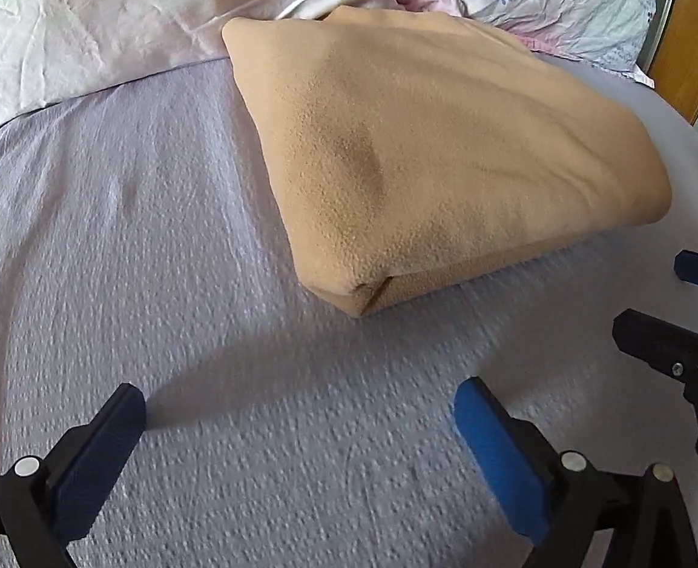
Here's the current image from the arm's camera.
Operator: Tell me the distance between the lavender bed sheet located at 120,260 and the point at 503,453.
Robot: 156 millimeters
